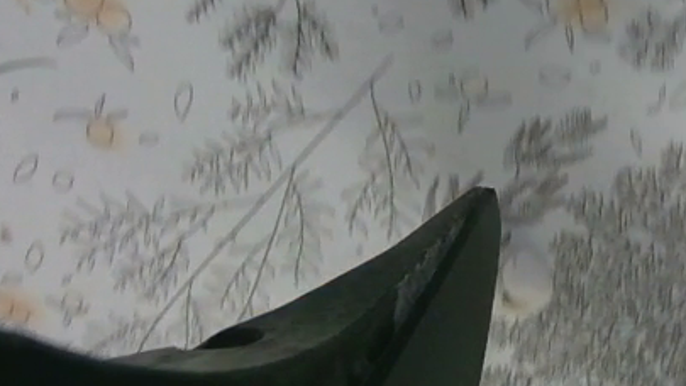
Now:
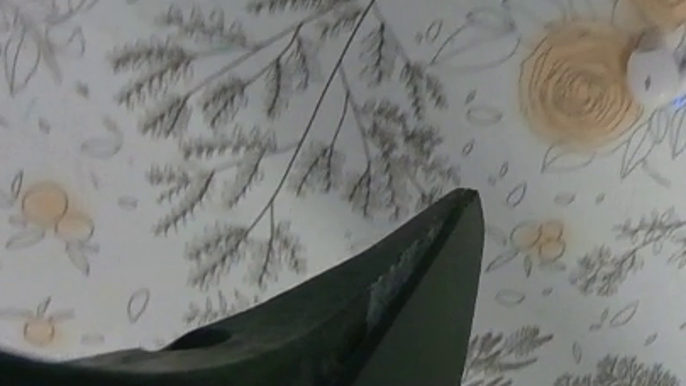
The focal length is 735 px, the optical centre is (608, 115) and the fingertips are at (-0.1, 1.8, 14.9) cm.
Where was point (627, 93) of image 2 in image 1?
out of view
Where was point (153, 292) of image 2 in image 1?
[195, 87]
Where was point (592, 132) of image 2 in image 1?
out of view
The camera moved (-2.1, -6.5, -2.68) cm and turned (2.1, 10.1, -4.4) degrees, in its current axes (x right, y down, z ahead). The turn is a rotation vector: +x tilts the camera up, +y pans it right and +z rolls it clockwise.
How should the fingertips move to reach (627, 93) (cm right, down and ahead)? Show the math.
In image 1: out of view, so can't triangulate
Depth by eye ≈ 22.1 cm
Right of the camera = (x − centre x) × depth / focal length = (627 − 608) × 22.1 / 735 = 0.6 cm
Down from the camera = (y − centre y) × depth / focal length = (93 − 115) × 22.1 / 735 = -0.7 cm
From the fingertips = (right, down, depth) − fingertips = (0.6, -0.7, 22.1) − (-0.1, 1.8, 14.9) = (0.7, -2.5, 7.2) cm
Would closing now pinch that exact spot? no
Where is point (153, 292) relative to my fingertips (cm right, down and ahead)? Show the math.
In image 1: (195, 87)
Lens distortion: small
Corrected for the turn = (195, 87) rotated by (-2.1, -10.1, 4.4) degrees = (8, 71)
Disparity in y = 71 − 292 = -221 px
Pixels from centre = 71 − 115 = -44 px
Depth = (focal length × move down − pixels from centre × move ahead) / disparity = (735 × (-6.5) − (-44) × (-2.68)) / (-221) = (-4777.5 − 117.92) / (-221) = -4895.42 / (-221) = 22.2 cm
Right of the camera ≈ -13.9 cm
Down from the camera ≈ 5.4 cm
From the fingertips = (right, down, depth) − fingertips = (-13.9, 5.4, 22.2) − (-0.1, 1.8, 14.9) = (-13.8, 3.6, 7.3) cm
Would closing now pinch that exact spot? no
